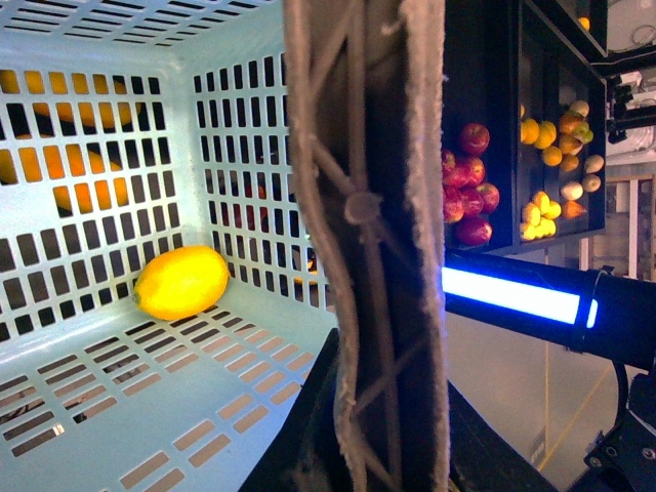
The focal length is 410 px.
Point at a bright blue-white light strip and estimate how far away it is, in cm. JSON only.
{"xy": [513, 297], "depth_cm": 28.9}
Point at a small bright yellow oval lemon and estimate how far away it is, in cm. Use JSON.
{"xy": [182, 282], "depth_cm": 32.6}
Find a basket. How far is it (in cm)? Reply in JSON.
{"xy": [155, 410], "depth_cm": 24.8}
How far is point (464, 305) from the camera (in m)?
0.32
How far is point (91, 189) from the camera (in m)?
0.29
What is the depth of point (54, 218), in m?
0.28
